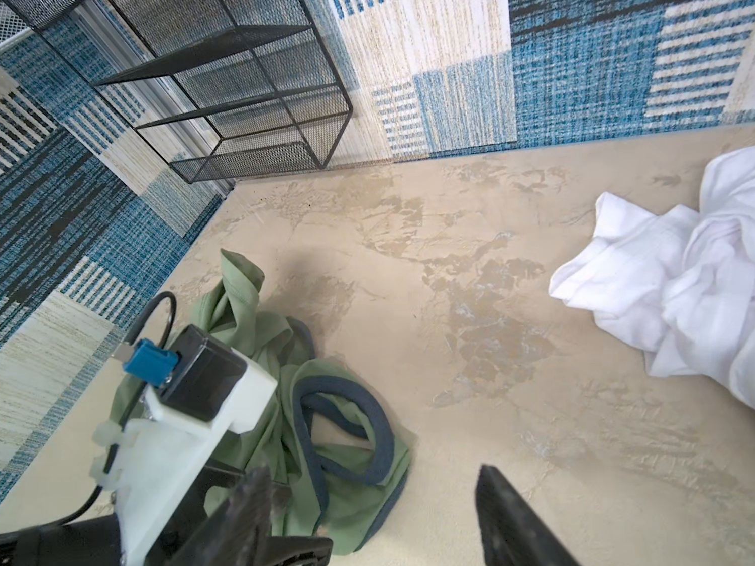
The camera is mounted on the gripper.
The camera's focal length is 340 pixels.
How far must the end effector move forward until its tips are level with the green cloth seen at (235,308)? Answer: 24 centimetres
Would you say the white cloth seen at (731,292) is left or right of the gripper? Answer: right
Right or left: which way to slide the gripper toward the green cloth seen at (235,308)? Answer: left
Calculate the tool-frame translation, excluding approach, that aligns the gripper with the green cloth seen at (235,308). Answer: left: 14 centimetres, then down: 8 centimetres
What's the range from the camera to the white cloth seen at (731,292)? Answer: 22 centimetres
